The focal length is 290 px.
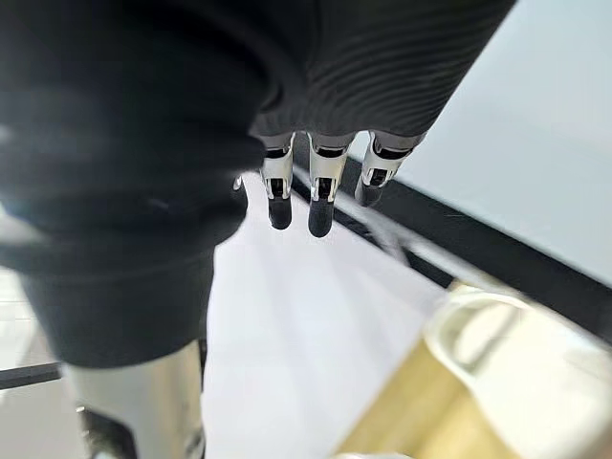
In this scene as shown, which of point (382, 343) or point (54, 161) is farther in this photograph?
point (382, 343)

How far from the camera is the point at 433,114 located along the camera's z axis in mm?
83

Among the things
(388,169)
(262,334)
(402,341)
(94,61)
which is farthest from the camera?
(262,334)

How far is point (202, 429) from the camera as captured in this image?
2.86 inches

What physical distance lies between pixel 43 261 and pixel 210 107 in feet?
0.113

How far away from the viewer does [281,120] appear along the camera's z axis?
0.073 meters

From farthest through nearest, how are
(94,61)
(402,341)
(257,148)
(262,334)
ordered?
1. (262,334)
2. (402,341)
3. (257,148)
4. (94,61)

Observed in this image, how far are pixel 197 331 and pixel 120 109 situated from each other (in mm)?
44

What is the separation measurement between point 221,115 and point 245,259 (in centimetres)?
51.8

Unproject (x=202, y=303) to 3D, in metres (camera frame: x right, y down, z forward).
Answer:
(-0.021, 0.013, 0.063)

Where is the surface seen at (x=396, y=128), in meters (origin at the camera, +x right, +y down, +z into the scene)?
(0.029, -0.033, 0.086)

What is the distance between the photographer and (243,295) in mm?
547

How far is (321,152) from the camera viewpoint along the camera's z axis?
134mm

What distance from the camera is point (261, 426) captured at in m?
0.501

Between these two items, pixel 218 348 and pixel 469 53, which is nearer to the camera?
pixel 469 53

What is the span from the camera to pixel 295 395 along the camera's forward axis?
0.485 metres

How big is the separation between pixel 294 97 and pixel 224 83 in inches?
0.84

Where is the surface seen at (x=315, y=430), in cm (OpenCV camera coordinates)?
(2.8, 30.4, 46.6)

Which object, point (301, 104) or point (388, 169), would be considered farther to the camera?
point (388, 169)

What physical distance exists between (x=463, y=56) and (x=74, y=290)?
0.086 meters

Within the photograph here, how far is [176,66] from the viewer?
40 mm

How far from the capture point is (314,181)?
0.521 feet

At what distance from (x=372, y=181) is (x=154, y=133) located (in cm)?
13.1
